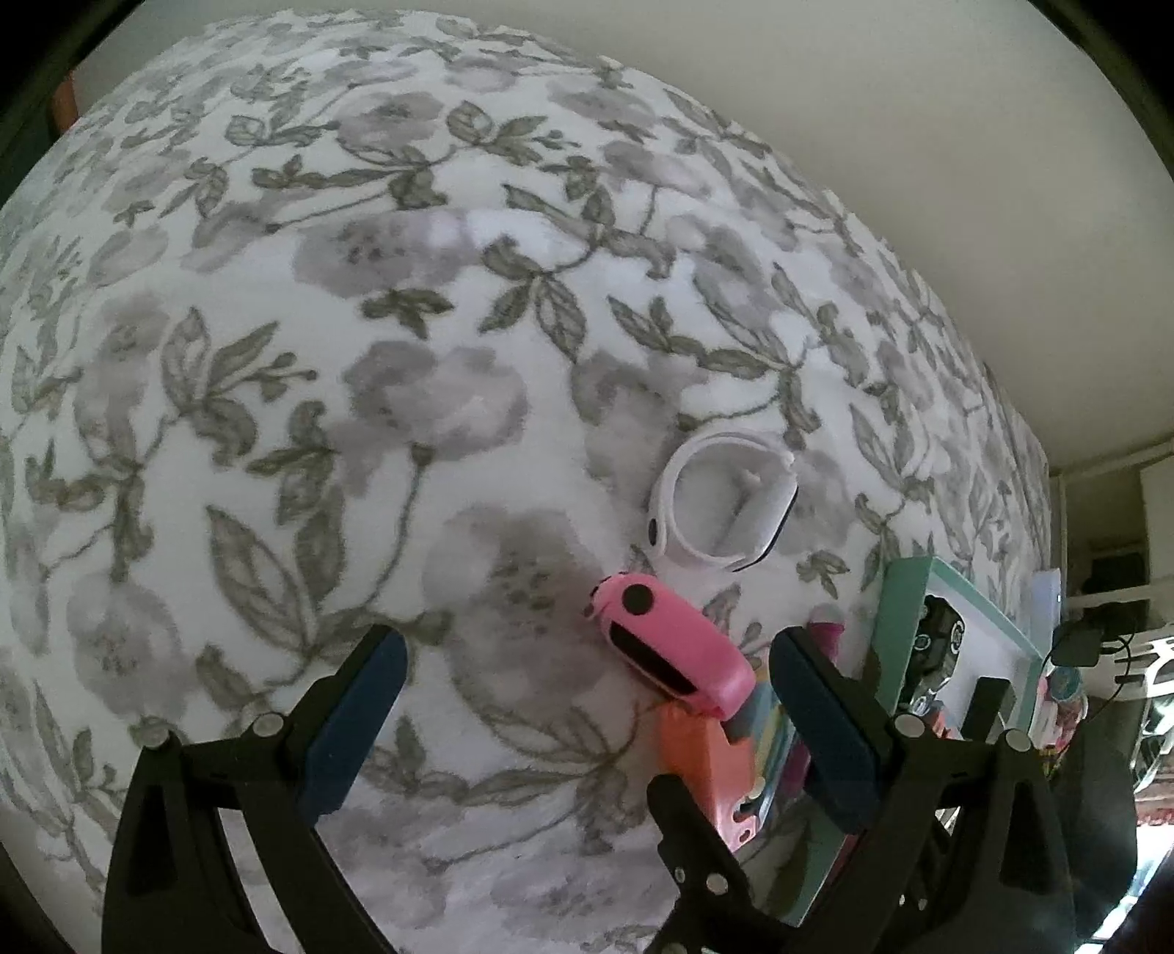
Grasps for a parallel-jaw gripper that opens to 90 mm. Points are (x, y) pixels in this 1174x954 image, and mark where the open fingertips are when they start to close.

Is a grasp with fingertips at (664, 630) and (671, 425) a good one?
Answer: No

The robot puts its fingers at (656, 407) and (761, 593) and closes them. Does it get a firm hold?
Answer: Yes

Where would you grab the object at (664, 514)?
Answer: [[679, 410], [739, 597]]

